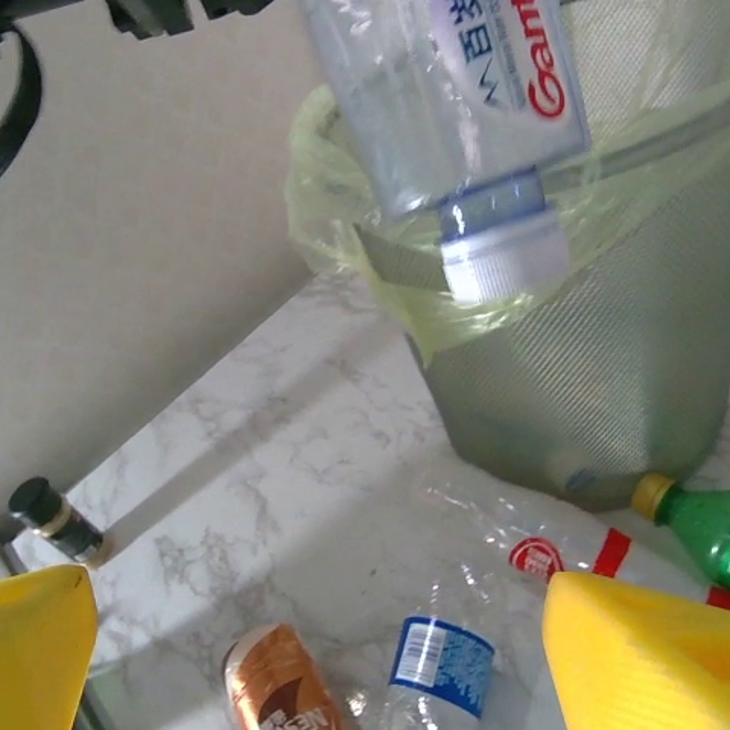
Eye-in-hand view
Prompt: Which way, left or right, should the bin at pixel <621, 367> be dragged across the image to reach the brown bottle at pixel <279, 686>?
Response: left

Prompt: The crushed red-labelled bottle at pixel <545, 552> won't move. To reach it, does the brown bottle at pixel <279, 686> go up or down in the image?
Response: up

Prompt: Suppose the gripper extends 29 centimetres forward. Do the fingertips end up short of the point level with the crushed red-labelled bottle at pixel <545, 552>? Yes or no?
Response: no

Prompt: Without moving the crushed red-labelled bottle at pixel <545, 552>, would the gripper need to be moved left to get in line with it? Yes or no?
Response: no

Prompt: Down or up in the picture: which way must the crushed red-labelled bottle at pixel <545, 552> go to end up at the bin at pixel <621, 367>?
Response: up

